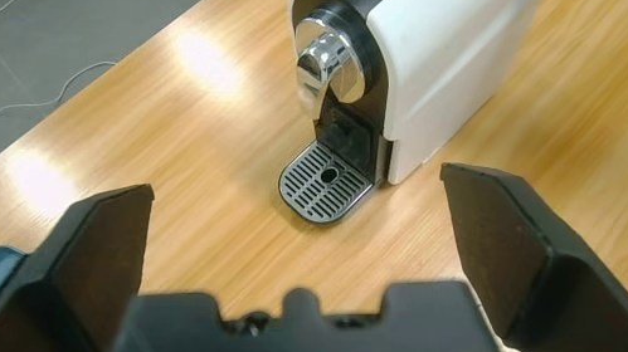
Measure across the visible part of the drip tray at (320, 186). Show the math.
Real size ≈ 8.2 cm
Opposite edges: (291, 162), (349, 209)
Size in the image = √((349 − 291)² + (209 − 162)²) = 75 px
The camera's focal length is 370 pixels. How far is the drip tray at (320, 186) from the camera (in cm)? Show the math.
Distance from the camera = focal length × real size ÷ size in the image = 370 × 8.2 ÷ 75 = 40.5 cm
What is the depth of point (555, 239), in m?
0.078
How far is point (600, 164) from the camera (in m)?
0.379
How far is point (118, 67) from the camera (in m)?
0.536
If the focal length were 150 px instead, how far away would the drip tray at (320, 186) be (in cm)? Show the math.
Distance from the camera = focal length × real size ÷ size in the image = 150 × 8.2 ÷ 75 = 16.4 cm
